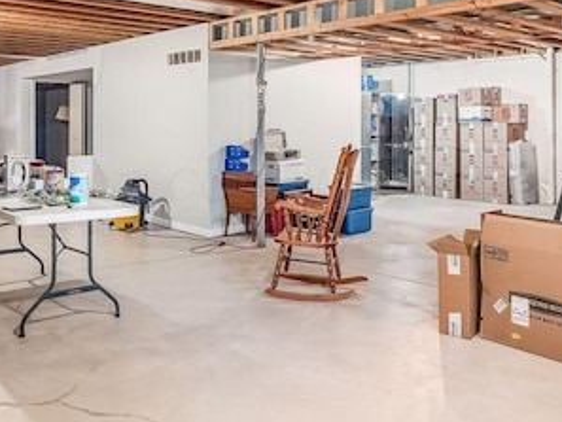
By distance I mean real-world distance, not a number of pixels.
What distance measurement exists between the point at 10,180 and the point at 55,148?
8.68 m

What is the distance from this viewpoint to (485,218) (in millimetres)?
3662

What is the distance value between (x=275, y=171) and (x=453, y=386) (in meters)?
4.34

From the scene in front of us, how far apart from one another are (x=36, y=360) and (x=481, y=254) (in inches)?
99.9

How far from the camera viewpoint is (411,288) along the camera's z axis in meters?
4.93

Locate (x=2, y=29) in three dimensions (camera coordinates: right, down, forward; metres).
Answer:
(-3.53, -2.32, 7.93)

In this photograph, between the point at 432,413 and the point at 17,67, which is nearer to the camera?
the point at 432,413

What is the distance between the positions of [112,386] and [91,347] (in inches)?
23.8

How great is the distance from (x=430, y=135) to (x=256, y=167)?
16.2 ft

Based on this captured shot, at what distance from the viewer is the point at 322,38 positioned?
6570mm

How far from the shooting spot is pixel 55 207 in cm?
396

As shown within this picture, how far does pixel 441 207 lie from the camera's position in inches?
374

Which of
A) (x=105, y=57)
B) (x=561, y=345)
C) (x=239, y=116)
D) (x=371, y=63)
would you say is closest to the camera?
(x=561, y=345)

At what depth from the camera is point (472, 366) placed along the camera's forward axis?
3338mm

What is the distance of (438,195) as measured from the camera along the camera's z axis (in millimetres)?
10681

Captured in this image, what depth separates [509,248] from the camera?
3.50m

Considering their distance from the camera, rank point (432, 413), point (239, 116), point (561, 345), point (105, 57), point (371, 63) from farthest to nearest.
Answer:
point (371, 63), point (105, 57), point (239, 116), point (561, 345), point (432, 413)

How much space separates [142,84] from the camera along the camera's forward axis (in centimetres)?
817

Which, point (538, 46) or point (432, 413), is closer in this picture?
point (432, 413)

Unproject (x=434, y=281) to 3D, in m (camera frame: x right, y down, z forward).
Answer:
(1.25, 0.57, 5.17)

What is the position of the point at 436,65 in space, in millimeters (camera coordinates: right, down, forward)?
(2808, -2645, 11254)

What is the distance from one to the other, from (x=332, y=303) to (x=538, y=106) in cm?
684

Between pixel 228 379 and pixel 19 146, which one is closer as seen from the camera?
pixel 228 379
